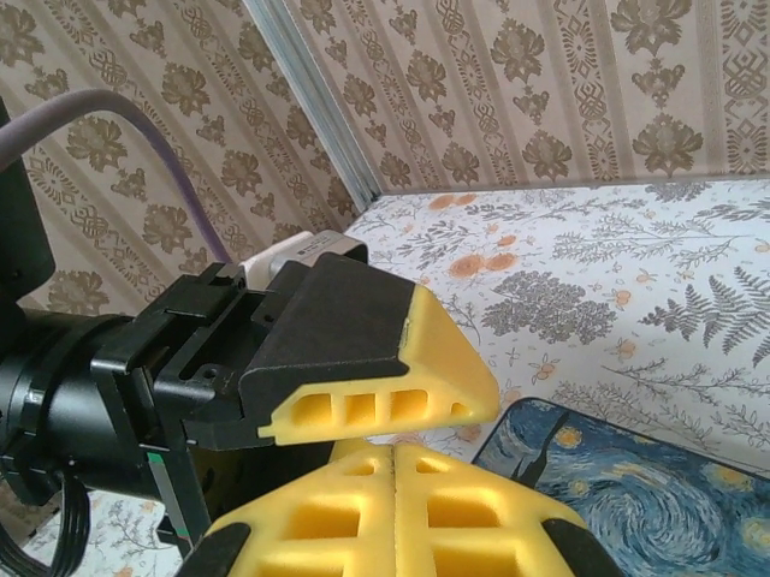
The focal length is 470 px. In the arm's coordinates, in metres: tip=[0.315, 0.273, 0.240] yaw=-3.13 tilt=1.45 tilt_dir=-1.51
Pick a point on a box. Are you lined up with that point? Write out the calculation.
Box: pixel (638, 493)
Where the gripper would land if it went straight down: below the image
Offset right in the image ≈ 0.053 m
Offset up in the image ≈ 0.065 m
Image right, in the arm's axes = (cos(yaw), sin(yaw)) = (cos(-3.13), sin(-3.13)) = (-1.000, -0.012)
Image up, in the arm's axes = (-sin(yaw), cos(yaw)) = (0.012, -1.000)
Move = offset right · image right + offset up · image up = 0.053 · (-1.000, -0.012) + 0.065 · (0.012, -1.000) = (-0.052, -0.066) m
Goal = tip + move = (0.315, 0.273) + (-0.052, -0.066) = (0.263, 0.207) m
Distance to move = √((-0.052)² + (-0.066)²) = 0.084 m
Lined up (within 0.02 m)? 0.084 ≥ 0.02, so no
